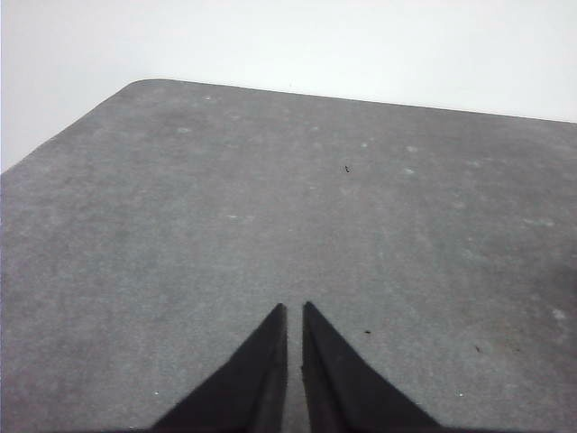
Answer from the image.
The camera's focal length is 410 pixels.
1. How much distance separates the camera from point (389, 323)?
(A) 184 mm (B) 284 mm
B
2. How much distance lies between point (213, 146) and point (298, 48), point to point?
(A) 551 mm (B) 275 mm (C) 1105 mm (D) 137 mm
B
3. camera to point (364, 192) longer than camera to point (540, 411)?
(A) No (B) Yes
B
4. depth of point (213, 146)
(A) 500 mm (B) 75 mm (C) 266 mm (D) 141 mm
A
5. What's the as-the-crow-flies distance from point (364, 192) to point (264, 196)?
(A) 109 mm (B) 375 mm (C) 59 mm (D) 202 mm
A
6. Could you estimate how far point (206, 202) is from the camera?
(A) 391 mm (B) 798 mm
A
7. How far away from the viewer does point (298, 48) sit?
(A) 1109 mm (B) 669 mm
B
